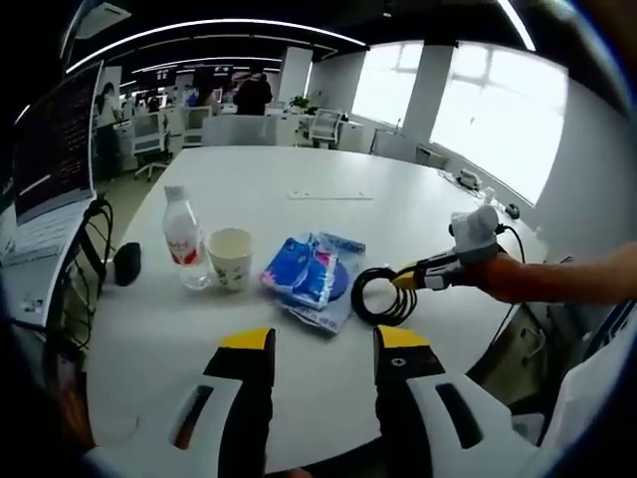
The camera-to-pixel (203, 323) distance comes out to 244 millimeters.
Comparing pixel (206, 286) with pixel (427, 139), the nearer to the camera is pixel (206, 286).
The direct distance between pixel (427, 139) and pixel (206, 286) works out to 3179 millimeters.
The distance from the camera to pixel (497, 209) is 1143 millimeters.
